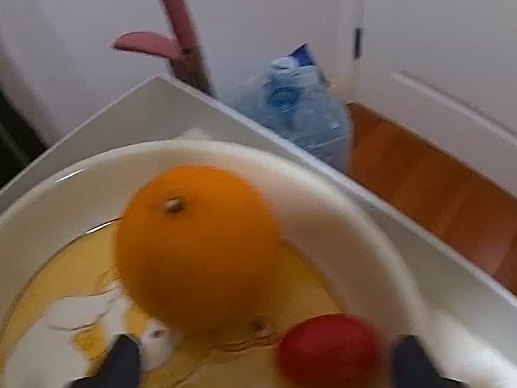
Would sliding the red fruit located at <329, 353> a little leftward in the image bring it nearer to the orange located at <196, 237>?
yes

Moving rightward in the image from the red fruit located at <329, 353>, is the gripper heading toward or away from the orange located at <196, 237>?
away from

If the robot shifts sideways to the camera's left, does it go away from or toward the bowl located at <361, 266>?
away from

